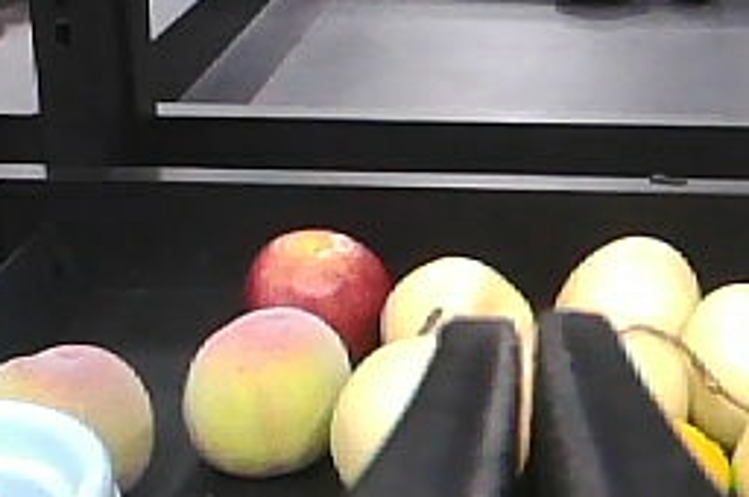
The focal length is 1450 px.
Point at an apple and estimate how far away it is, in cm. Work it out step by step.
Pixel: (86, 381)
Edges: (14, 357), (153, 444)
Size in pixels = sqrt((153 - 14)**2 + (444 - 357)**2) = 164 px
Physical size ~ 7.2 cm
Distance from the camera = focal length * physical size / size in pixels = 1450 * 7.2 / 164 = 63.7 cm
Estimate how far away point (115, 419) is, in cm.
63.1
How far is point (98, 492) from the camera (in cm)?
36.6
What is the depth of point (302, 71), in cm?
126.5
